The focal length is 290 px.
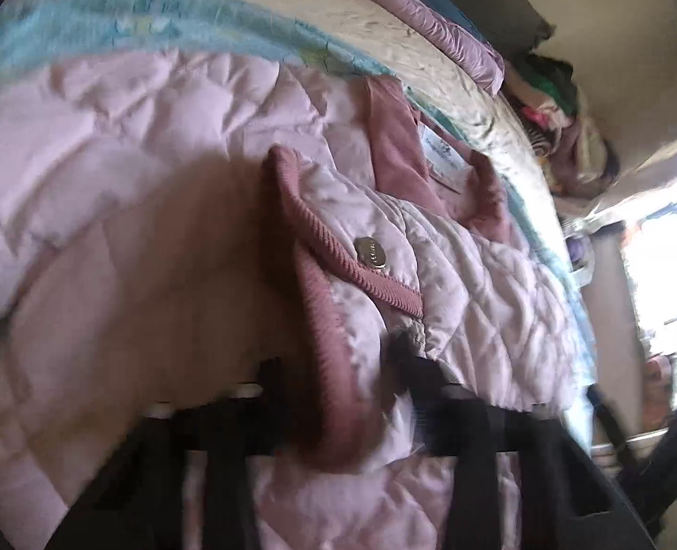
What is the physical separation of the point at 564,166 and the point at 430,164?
1.610m

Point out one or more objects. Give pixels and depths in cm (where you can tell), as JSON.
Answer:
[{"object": "white label", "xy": [440, 153], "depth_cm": 29.5}, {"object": "pale pink quilted jacket", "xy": [129, 165], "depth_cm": 9.4}, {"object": "light blue patterned sheet", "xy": [115, 19]}, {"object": "round metal snap button", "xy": [372, 252], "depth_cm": 11.3}, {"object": "bed", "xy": [433, 70], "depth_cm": 53.9}]

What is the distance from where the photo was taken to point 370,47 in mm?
388

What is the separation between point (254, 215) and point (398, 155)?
5.60 inches

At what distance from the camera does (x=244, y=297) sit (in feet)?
0.386

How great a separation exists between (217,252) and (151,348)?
4.9cm

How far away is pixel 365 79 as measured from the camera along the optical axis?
0.729 ft

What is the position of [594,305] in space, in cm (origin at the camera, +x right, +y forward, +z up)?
(159.0, 128.2, -20.6)

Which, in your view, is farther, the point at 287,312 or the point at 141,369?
the point at 287,312

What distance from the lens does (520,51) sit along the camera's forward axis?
1112 mm

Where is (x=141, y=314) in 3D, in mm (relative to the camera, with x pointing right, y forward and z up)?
(-74, 91, -15)

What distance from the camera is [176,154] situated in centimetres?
11.2

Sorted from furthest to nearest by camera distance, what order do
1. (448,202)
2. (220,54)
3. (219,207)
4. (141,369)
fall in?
(448,202)
(220,54)
(219,207)
(141,369)

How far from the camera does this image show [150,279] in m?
0.095

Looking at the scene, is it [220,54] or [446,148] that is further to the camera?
[446,148]

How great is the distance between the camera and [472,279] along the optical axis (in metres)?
0.151

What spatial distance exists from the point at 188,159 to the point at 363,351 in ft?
0.373

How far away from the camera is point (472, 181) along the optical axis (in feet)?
0.987
